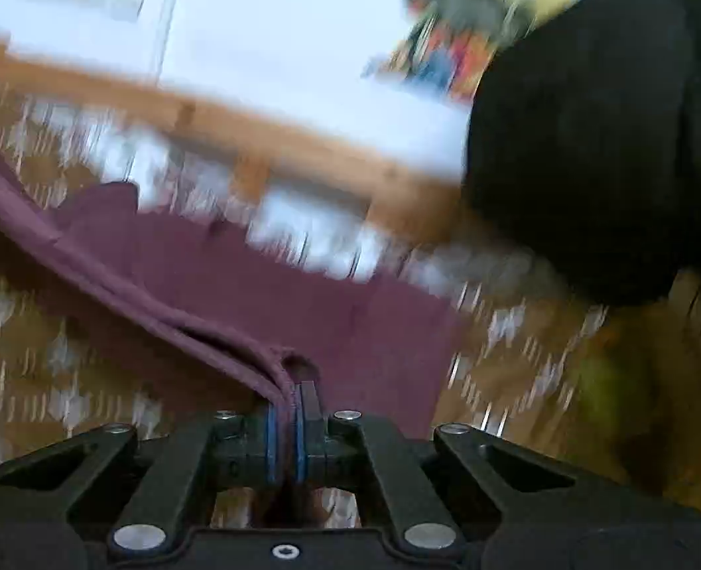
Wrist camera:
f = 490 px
Q1. Work out how far point column 489, row 129 is from point column 62, row 143. Use mm.
A1. 526

Q2. how far away is point column 586, row 233 from the maroon garment located at column 347, row 308
Use mm.
A2. 262

Q3. At which pixel can you see the wooden bed rail, and how far away, in mm?
A3. column 281, row 129, 629 mm

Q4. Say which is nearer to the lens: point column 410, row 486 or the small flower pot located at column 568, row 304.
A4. can't see any small flower pot

